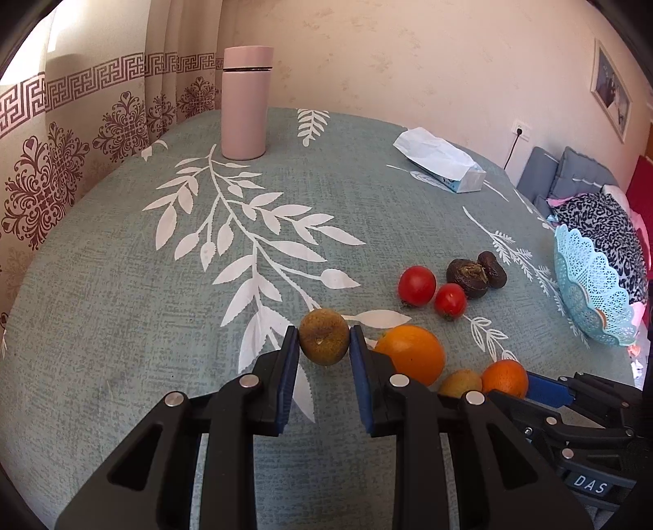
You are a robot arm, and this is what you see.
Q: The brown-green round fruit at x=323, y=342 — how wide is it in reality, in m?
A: roughly 0.023 metres
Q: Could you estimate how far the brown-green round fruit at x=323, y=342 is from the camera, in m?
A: roughly 0.110 metres
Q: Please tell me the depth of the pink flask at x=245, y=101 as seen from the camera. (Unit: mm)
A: roughly 248 millimetres
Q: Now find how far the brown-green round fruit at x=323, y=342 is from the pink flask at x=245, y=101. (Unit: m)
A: roughly 0.292 metres
